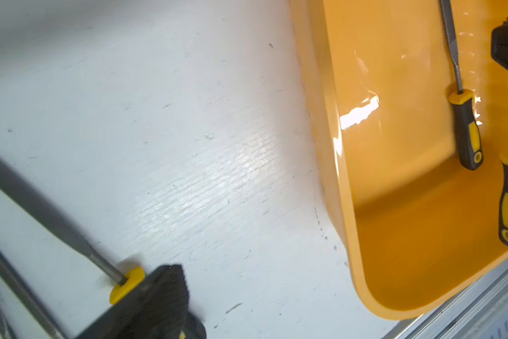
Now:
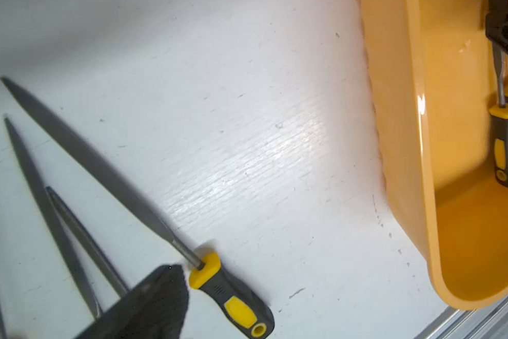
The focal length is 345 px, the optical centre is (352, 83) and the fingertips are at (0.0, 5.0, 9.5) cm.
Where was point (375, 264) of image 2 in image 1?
[320, 278]
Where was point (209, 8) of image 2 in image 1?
[129, 18]
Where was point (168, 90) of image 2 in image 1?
[84, 100]
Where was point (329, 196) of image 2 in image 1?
[267, 208]
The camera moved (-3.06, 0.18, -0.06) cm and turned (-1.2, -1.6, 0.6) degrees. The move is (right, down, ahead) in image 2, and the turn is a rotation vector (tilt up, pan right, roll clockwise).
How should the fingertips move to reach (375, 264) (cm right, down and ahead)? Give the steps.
In image 1: (320, 278)
Lens distortion: small
Without the rotation = (320, 278) rotated by (1.2, 1.6, -0.6) degrees = (332, 268)
Shift in x = 332 - 375 = -43 px
Pixels from centre = 332 - 352 = -20 px
Depth = (focal length * move right - pixels from centre * move ahead) / shift = (345 * (-3.06) - (-20) * (-0.06)) / (-43) = (-1055.7 - 1.2) / (-43) = -1056.9 / (-43) = 24.6 cm
Right of the camera ≈ 1.7 cm
Down from the camera ≈ 12.1 cm
From the fingertips = (right, down, depth) - fingertips = (1.7, 12.1, 24.6) - (0.0, 5.0, 9.5) = (1.7, 7.1, 15.1) cm
Between the fingers? no
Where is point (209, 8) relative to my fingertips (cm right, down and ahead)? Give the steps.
In image 1: (129, 18)
Lens distortion: small
Without the rotation = (129, 18) rotated by (1.2, 1.6, -0.6) degrees = (141, 14)
Shift in x = 141 - 209 = -68 px
Pixels from centre = 141 - 352 = -211 px
Depth = (focal length * move right - pixels from centre * move ahead) / shift = (345 * (-3.06) - (-211) * (-0.06)) / (-68) = (-1055.7 - 12.66) / (-68) = -1068.36 / (-68) = 15.7 cm
Right of the camera ≈ -6.5 cm
Down from the camera ≈ -3.2 cm
From the fingertips = (right, down, depth) - fingertips = (-6.5, -3.2, 15.7) - (0.0, 5.0, 9.5) = (-6.5, -8.2, 6.2) cm
Between the fingers? no
